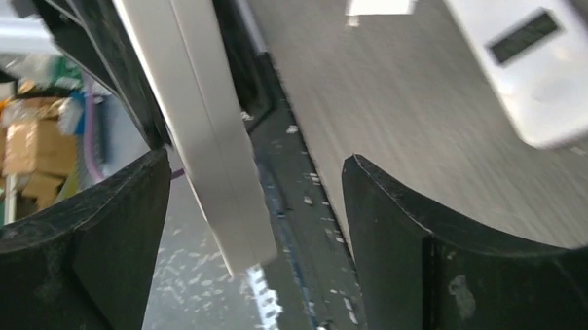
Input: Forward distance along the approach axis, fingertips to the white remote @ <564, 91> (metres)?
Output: 0.067m
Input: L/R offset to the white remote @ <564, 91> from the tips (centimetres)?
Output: Right 16.3cm
